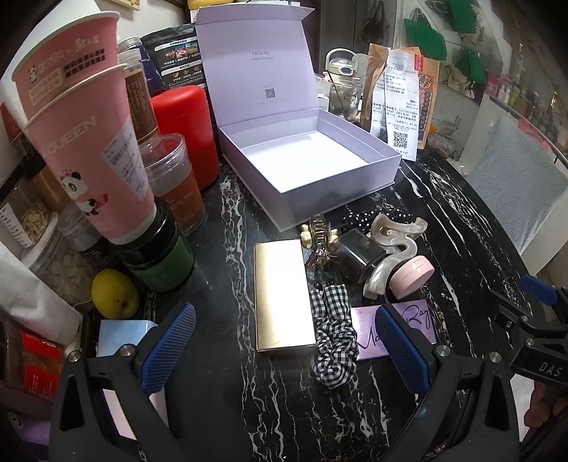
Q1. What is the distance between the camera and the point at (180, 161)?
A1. 195 mm.

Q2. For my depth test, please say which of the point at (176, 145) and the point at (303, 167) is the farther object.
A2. The point at (303, 167).

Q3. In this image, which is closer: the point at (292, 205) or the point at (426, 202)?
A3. The point at (292, 205).

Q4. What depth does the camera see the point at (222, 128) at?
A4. 333 mm.

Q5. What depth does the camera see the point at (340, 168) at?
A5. 341 mm.

